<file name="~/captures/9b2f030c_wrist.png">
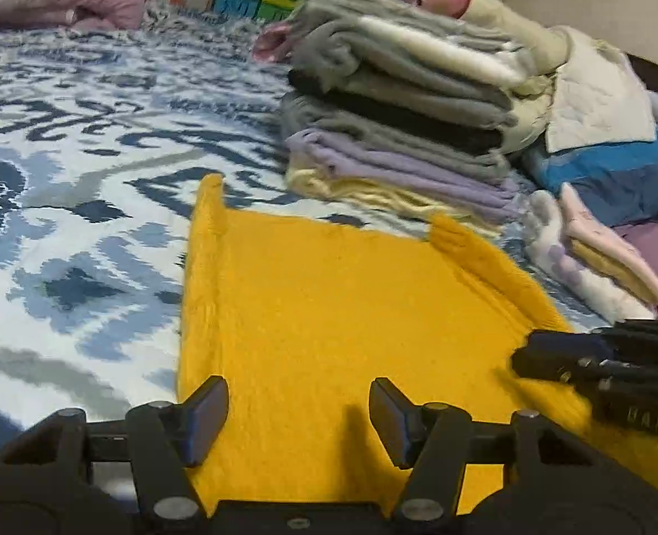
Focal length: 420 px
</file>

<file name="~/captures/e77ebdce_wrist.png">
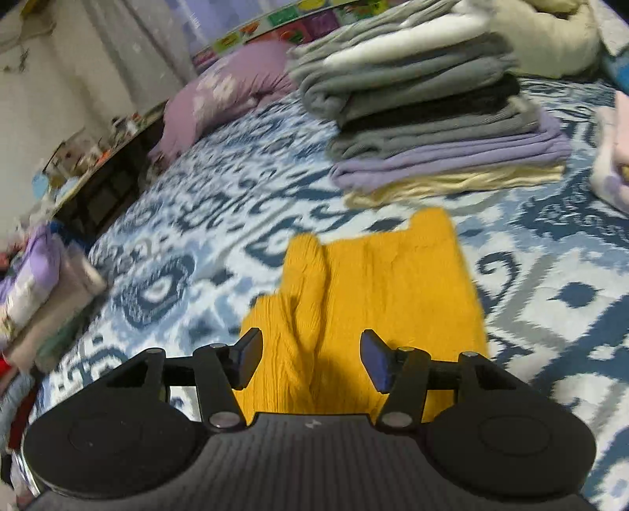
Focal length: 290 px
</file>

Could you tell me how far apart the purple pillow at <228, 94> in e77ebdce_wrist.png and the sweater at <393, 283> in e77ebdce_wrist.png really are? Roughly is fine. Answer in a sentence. The direct distance between the purple pillow at <228, 94> in e77ebdce_wrist.png and the sweater at <393, 283> in e77ebdce_wrist.png works out to 42 inches.
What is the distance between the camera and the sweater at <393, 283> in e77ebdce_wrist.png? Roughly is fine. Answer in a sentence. The sweater at <393, 283> in e77ebdce_wrist.png sits 8 inches from the camera.
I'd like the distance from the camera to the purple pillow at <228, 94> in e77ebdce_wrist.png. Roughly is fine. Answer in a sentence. Measured from the camera, the purple pillow at <228, 94> in e77ebdce_wrist.png is 38 inches away.
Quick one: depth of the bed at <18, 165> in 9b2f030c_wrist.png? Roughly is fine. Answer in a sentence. The z-distance from the camera to the bed at <18, 165> in 9b2f030c_wrist.png is 10 inches.
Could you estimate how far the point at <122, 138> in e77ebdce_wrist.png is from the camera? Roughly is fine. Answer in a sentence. Seen from the camera, the point at <122, 138> in e77ebdce_wrist.png lies at a depth of 55 inches.
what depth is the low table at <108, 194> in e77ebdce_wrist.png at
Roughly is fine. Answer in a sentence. The estimated depth of the low table at <108, 194> in e77ebdce_wrist.png from the camera is 67 inches.
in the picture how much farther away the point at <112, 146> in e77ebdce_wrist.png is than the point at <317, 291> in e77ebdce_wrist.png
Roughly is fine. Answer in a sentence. Along the optical axis, the point at <112, 146> in e77ebdce_wrist.png is offset behind the point at <317, 291> in e77ebdce_wrist.png by 45 inches.
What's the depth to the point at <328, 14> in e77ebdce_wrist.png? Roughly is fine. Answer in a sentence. The camera sees the point at <328, 14> in e77ebdce_wrist.png at a depth of 42 inches.
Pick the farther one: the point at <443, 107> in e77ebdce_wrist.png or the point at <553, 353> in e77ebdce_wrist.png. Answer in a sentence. Checking the point at <443, 107> in e77ebdce_wrist.png against the point at <553, 353> in e77ebdce_wrist.png, the farther from the camera turns out to be the point at <443, 107> in e77ebdce_wrist.png.
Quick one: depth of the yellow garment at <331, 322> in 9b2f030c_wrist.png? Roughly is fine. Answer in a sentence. Seen from the camera, the yellow garment at <331, 322> in 9b2f030c_wrist.png lies at a depth of 9 inches.
